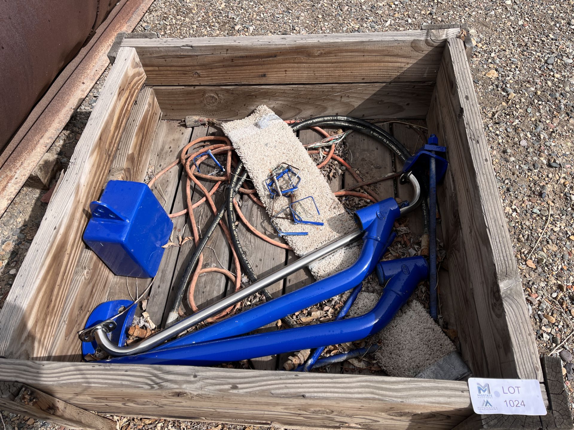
What's the span of the curved metal rod seen at (x=233, y=298) along its longest direction?
1. 0.76 metres
2. 1.58 metres
1
Give an estimate of the overall length of the blue painted pipe seen at (x=300, y=336).
1. 1.00 metres
2. 0.30 metres
3. 0.67 metres
4. 0.45 metres
3
Find the true width of the beige carpet piece seen at (x=287, y=148).
1. 0.24 metres
2. 0.17 metres
2
How far from the camera would you say the beige carpet piece seen at (x=287, y=148) is?
1. 0.86 metres
2. 1.42 metres
3. 0.52 metres
2
